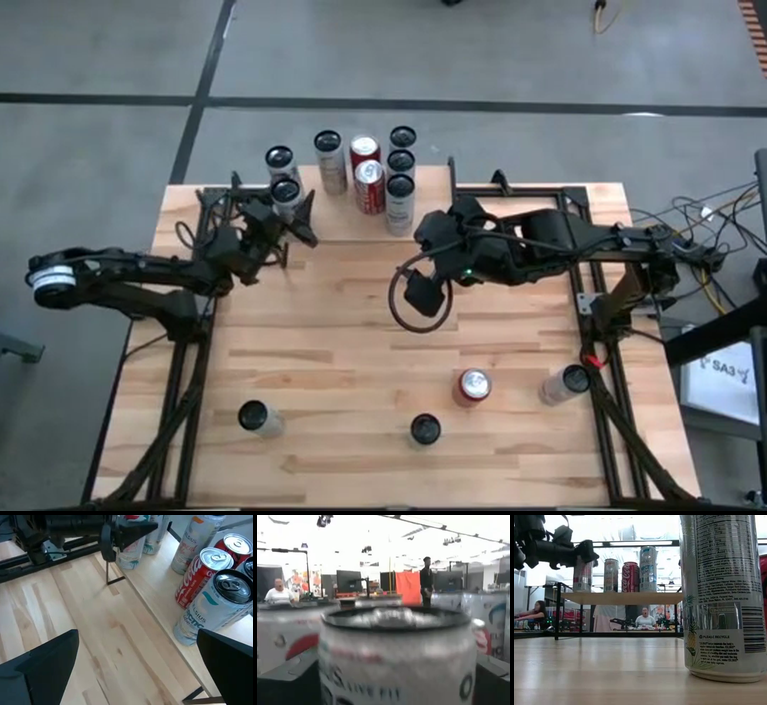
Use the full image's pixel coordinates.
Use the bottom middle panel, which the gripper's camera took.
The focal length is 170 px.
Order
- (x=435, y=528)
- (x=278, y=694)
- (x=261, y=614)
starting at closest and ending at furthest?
(x=278, y=694) → (x=261, y=614) → (x=435, y=528)

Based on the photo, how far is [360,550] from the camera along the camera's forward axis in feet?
15.60

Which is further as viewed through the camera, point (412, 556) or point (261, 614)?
point (412, 556)

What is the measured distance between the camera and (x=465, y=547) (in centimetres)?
456.0

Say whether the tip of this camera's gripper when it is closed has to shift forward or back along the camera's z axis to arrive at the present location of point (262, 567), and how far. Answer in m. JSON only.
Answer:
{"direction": "forward", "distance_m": 3.284}

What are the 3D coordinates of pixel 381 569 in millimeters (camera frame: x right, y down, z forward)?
(-78, -1175, 4939)

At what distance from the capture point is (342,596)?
3051mm

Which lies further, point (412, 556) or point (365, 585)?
point (412, 556)

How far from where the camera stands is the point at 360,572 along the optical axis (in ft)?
10.91

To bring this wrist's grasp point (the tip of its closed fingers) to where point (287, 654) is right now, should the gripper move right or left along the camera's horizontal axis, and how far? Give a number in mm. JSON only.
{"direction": "left", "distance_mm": 58}

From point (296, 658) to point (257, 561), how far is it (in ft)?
13.95

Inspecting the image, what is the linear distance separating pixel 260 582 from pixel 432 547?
4307 millimetres

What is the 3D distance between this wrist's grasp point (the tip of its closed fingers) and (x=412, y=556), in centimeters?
504.1

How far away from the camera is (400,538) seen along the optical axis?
4.74 meters

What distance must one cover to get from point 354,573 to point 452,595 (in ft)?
10.12

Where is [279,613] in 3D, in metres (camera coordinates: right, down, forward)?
(-0.059, 0.002, 0.092)

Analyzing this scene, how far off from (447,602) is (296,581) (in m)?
4.15

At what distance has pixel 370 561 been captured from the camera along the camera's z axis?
4876mm

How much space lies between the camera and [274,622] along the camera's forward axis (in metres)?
0.09

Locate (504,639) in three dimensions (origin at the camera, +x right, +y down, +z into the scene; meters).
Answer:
(0.144, 0.036, 0.212)

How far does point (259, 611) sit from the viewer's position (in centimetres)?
9.6

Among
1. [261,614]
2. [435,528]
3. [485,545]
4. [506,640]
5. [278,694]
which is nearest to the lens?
[278,694]

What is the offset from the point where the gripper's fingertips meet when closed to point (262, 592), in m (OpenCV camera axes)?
(-2.569, -0.383, 3.301)

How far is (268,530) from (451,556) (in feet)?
14.96

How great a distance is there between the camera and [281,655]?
94 mm

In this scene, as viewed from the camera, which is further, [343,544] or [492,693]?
[343,544]

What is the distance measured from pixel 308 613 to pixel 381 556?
5.00 m
